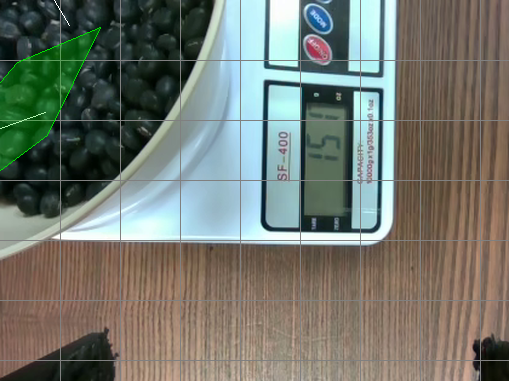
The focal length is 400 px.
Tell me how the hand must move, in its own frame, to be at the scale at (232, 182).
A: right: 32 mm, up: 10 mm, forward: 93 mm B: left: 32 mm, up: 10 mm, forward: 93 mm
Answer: B
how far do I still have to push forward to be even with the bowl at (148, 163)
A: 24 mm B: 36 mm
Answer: A
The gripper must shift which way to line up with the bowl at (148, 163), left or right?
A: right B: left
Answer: B
